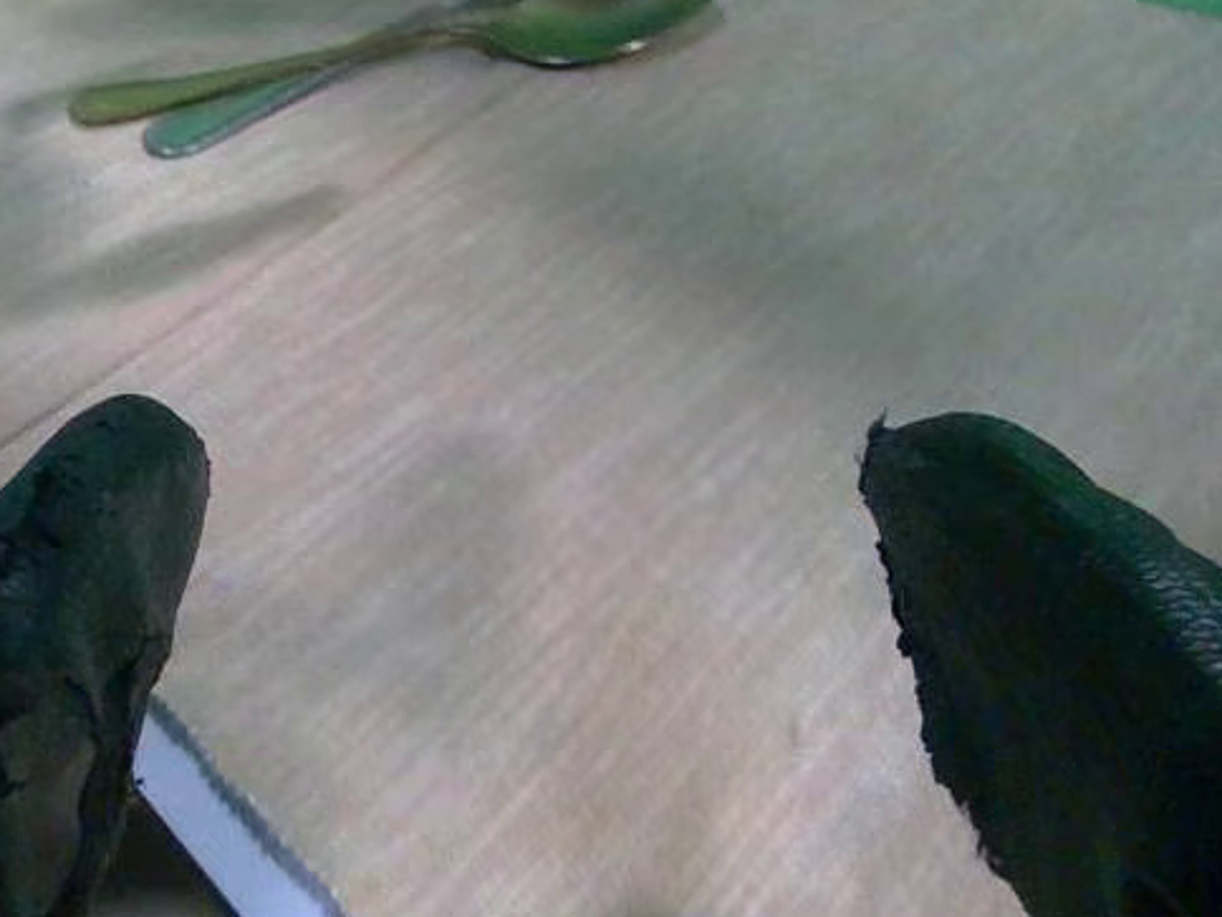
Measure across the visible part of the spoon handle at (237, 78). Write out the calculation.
Real span ≈ 11.8 cm
Edge pixels: (69, 111), (451, 38)
Apparent span = √((451 − 69)² + (111 − 38)²) = 389 px
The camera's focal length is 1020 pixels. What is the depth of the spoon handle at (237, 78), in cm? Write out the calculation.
Depth = focal length × real span / apparent span = 1020 × 11.8 / 389 = 30.9 cm
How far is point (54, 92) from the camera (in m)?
0.317
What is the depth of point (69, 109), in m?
0.306
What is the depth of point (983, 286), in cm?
22.7
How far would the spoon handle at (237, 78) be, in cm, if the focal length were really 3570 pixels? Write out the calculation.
Depth = focal length × real span / apparent span = 3570 × 11.8 / 389 = 108.3 cm
